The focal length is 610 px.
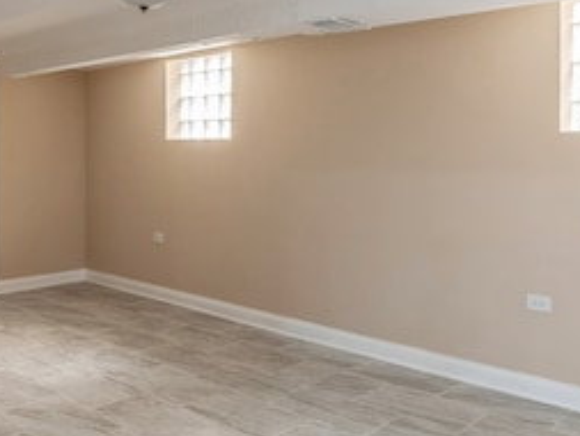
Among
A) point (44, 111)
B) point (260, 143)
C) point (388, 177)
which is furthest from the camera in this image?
point (44, 111)

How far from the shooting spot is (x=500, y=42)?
12.1 feet

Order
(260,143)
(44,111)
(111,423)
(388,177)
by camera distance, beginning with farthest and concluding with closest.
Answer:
(44,111)
(260,143)
(388,177)
(111,423)

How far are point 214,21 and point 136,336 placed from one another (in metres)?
2.69

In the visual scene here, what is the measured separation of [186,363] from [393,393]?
156 cm

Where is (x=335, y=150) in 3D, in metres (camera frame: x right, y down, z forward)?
(0.39, -0.55, 4.73)

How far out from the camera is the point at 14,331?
555 cm

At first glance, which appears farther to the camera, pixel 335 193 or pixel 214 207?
pixel 214 207

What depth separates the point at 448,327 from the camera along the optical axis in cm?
413

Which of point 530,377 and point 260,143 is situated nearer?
point 530,377

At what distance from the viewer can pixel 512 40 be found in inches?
143

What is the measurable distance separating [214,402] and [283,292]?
154cm

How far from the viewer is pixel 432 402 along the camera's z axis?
374 cm

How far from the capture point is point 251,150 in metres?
5.45

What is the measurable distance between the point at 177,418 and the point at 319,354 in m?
1.38

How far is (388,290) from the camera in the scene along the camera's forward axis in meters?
4.48

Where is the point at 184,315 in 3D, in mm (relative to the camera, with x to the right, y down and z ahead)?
(-948, 893, 5928)

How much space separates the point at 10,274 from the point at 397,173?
4.76 metres

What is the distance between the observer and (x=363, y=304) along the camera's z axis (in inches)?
183

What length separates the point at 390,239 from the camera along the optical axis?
174 inches

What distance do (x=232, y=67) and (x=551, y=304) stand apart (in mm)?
3471

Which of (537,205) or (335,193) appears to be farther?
(335,193)

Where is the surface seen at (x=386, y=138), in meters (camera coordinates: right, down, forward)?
(0.73, -0.59, 4.38)
